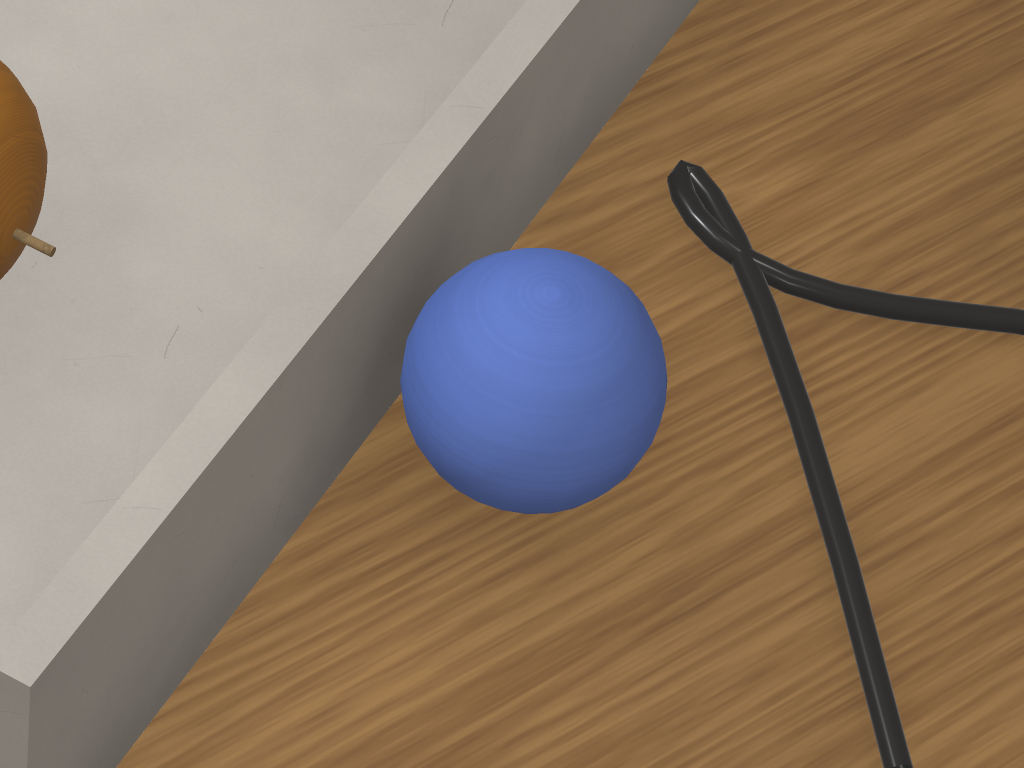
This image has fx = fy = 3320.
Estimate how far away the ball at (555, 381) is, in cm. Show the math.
Actual span ≈ 6.0 cm
Opposite edges: (400, 381), (666, 381)
Span in the image = 666 - 400 = 266 px
Depth = focal length * actual span / span in the image = 3320 * 6.0 / 266 = 74.9 cm
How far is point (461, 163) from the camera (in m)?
0.752
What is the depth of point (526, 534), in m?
0.773
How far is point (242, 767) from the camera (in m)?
0.722
